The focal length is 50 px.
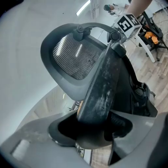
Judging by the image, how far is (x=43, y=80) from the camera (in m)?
2.137

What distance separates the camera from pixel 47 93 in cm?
173.5

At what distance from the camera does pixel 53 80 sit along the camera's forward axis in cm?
243.3

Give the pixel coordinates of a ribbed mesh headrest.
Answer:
(71,56)

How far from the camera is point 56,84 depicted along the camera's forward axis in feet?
7.589

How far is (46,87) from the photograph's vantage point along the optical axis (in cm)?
195.6
